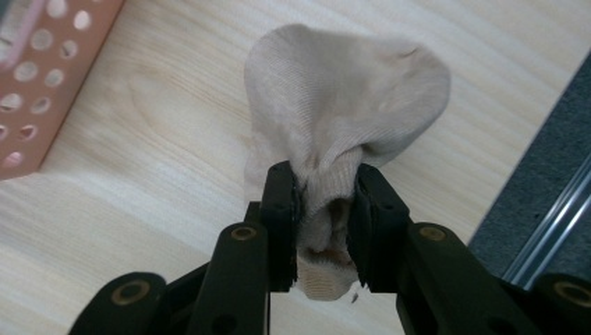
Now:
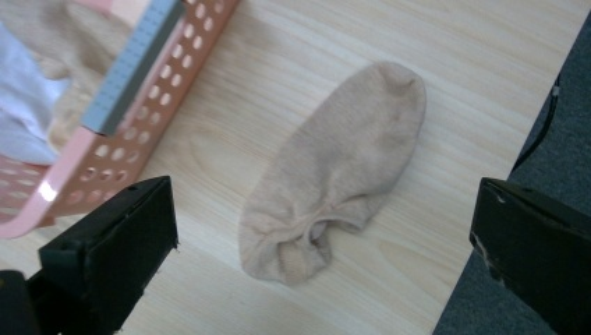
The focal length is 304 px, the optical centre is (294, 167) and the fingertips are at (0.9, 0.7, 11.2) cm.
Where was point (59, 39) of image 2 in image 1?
out of view
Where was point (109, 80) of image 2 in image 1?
out of view
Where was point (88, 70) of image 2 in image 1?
out of view
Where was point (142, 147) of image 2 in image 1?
[56, 91]
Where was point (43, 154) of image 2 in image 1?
out of view
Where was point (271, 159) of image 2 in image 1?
[241, 113]
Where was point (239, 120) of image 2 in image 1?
[196, 58]
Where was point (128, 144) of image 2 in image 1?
[28, 88]
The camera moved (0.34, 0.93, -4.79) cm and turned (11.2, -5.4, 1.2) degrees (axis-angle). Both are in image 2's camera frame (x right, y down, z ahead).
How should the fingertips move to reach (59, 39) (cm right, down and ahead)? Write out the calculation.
In image 1: out of view, so can't triangulate
Estimated depth ~ 19.6 cm
Right of the camera ~ -15.4 cm
Down from the camera ~ -8.3 cm
From the fingertips = (right, down, depth) - fingertips = (-15.4, -8.3, 19.6) - (0.9, 0.7, 11.2) = (-16.3, -9.0, 8.4) cm
Between the fingers? no
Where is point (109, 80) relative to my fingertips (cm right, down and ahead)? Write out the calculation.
In image 1: out of view, so can't triangulate
Estimated depth ~ 14.5 cm
Right of the camera = (x - centre x) * depth / focal length = (109 - 294) * 14.5 / 304 = -8.8 cm
Down from the camera = (y - centre y) * depth / focal length = (80 - 167) * 14.5 / 304 = -4.1 cm
From the fingertips = (right, down, depth) - fingertips = (-8.8, -4.1, 14.5) - (0.9, 0.7, 11.2) = (-9.7, -4.8, 3.3) cm
Between the fingers? no
